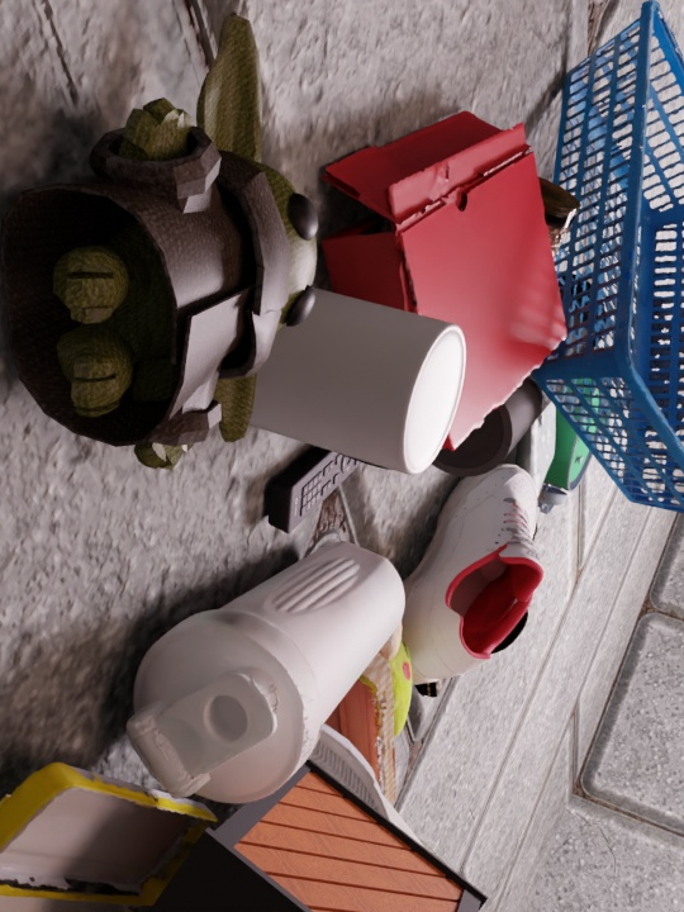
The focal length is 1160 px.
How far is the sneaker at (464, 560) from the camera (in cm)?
95.3
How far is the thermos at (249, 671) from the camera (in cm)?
64.0
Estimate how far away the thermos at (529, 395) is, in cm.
91.6
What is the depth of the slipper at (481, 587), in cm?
109.0
